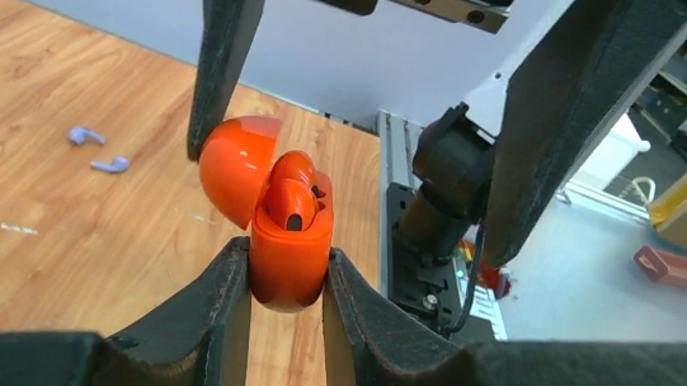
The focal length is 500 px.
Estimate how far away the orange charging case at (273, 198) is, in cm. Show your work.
Real size ≈ 4.9 cm
Edges: (235, 118), (318, 294)
Size in pixels = sqrt((318 - 235)^2 + (294 - 118)^2) = 195 px
Depth = focal length * real size / size in pixels = 500 * 4.9 / 195 = 12.6 cm
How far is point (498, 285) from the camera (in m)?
0.518
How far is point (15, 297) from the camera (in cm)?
33.0
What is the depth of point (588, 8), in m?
0.132
